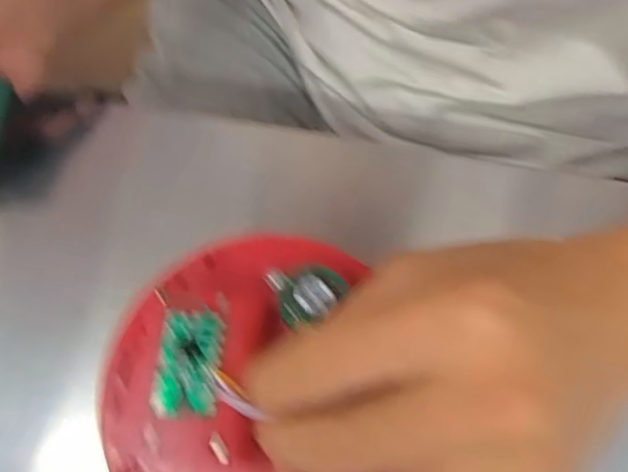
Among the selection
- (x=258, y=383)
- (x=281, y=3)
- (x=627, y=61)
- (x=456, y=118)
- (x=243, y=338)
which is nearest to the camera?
(x=258, y=383)

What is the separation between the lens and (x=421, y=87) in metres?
0.364

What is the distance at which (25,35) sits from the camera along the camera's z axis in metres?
0.259

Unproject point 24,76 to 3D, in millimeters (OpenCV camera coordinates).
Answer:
(-134, -74, 263)

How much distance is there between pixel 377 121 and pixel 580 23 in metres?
0.138

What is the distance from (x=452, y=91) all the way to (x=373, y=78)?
0.167 ft

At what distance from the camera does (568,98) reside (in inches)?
13.13

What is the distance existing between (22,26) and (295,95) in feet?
0.698

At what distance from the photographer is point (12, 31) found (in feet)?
0.829

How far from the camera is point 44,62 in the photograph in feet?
0.887

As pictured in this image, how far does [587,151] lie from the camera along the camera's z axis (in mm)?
367

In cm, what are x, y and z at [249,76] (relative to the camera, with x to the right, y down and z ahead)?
(-4.8, -11.8, 42.1)

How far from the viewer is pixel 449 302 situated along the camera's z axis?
0.501 ft

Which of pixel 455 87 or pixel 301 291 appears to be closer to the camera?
pixel 301 291

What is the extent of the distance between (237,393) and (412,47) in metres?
0.244

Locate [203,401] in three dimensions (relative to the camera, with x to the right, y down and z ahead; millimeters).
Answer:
(-39, 58, 199)

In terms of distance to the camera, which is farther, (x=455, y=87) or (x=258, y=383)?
(x=455, y=87)

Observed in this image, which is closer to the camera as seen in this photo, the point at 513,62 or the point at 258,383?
the point at 258,383

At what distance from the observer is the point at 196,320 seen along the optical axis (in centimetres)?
21.2

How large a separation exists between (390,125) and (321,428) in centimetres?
26.1

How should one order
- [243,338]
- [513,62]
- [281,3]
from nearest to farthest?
[243,338] → [513,62] → [281,3]

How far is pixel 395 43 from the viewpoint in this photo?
0.352 metres
